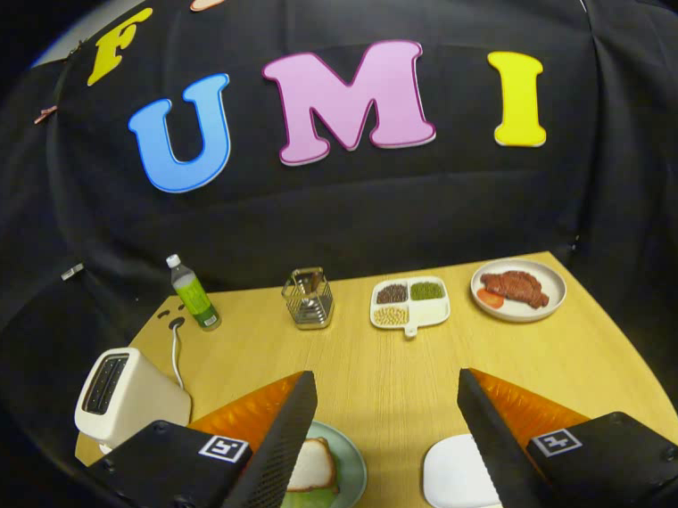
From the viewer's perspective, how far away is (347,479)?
0.860 feet

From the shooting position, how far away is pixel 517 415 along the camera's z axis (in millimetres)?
79

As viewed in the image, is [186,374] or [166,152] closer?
[186,374]

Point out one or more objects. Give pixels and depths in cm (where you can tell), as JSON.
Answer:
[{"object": "pale green plate", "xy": [350, 472], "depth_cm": 26.8}, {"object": "white divided dish", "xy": [409, 302], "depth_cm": 55.6}, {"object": "wire holder", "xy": [309, 297]}, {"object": "white tray", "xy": [454, 474], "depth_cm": 23.0}, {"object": "green-labelled bottle", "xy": [194, 292], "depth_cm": 61.0}, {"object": "toaster", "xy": [122, 397]}]

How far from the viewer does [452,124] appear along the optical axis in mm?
557

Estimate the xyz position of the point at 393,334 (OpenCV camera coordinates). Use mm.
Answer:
(97, 170, 509)

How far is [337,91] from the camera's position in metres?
0.539

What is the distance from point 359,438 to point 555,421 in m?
0.348

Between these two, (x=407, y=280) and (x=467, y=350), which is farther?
(x=407, y=280)

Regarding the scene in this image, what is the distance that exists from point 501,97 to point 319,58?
42.5 centimetres

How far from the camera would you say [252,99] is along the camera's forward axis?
0.560 meters

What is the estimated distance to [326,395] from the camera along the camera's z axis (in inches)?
16.46

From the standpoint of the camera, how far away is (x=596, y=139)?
52.4 cm

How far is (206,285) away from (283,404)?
0.840 metres

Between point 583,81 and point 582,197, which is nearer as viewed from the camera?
point 583,81

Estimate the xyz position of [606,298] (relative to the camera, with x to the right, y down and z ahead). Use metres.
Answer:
(0.862, 0.164, 0.649)

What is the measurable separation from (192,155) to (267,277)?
0.433m

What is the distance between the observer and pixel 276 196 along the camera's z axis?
2.243 feet
